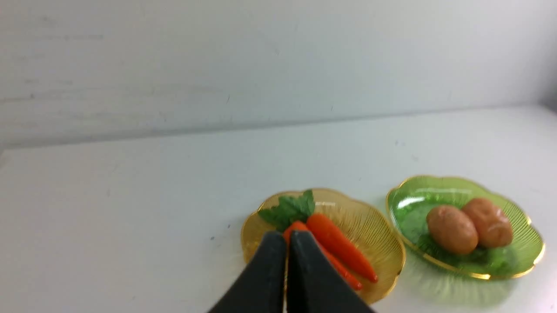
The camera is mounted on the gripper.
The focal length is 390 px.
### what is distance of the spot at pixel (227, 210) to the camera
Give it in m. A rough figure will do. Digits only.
0.70

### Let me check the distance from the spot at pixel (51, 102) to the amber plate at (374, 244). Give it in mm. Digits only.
665

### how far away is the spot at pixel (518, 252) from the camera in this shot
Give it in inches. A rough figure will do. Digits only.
26

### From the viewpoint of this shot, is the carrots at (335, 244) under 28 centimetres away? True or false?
false

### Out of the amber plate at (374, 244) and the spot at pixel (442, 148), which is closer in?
amber plate at (374, 244)

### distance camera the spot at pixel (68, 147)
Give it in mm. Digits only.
820

